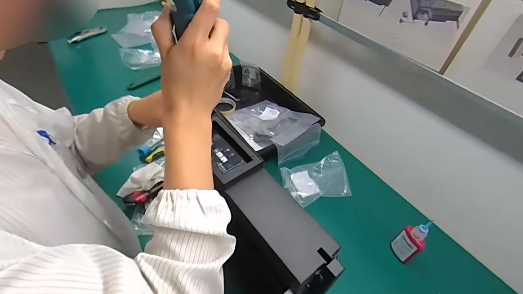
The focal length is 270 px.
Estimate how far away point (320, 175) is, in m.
0.737
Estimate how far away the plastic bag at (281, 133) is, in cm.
87.0
